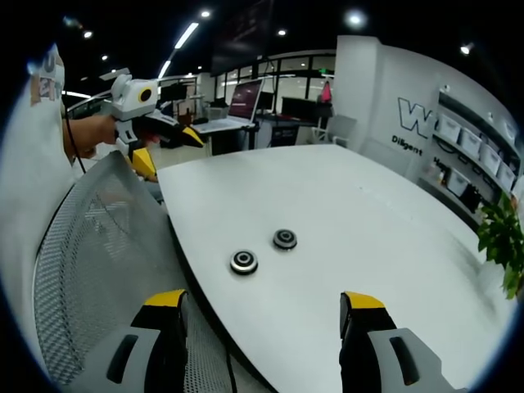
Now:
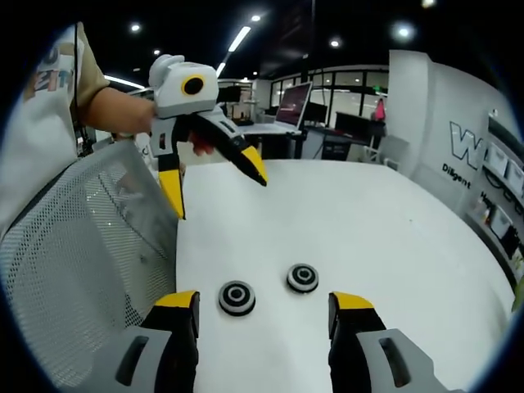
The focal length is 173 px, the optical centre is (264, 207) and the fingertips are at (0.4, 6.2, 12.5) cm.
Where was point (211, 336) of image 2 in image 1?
[229, 298]
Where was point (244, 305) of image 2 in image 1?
[251, 265]
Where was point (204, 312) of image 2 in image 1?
[220, 279]
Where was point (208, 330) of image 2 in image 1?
[226, 292]
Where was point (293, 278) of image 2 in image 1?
[278, 239]
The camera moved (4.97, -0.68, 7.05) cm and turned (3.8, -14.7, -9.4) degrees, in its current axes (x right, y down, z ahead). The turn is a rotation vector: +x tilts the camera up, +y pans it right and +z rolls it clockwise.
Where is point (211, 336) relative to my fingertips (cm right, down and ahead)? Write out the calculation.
Same point in image 1: (229, 298)
Lens distortion: too large to triangulate
Depth ≈ 14.2 cm
Right of the camera ≈ -5.7 cm
Down from the camera ≈ 14.0 cm
Offset = (right, down, depth) − fingertips = (-5.7, 14.0, 14.2) − (0.4, 6.2, 12.5) = (-6.1, 7.8, 1.7) cm
If I closed now, would that point be between the fingertips? no
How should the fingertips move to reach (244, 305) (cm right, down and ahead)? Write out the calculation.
Same point in image 1: (251, 265)
Lens distortion: large, but it mostly cancels out here
Without the rotation = (251, 265) rotated by (-3.8, 14.7, 9.4) degrees = (285, 279)
Disparity in x = 285 − 244 = 41 px
Pixels from centre = 285 − 264 = 21 px
Depth = (focal length × move right − pixels from centre × move ahead) ÷ disparity = (173 × 4.97 − 21 × 7.05) ÷ 41 = (859.81 − 148.05) ÷ 41 = 711.76 ÷ 41 = 17.4 cm
Right of the camera ≈ -2.2 cm
Down from the camera ≈ 11.2 cm
Offset = (right, down, depth) − fingertips = (-2.2, 11.2, 17.4) − (0.4, 6.2, 12.5) = (-2.6, 5.0, 4.9) cm
If I closed now, would that point be between the fingertips? no
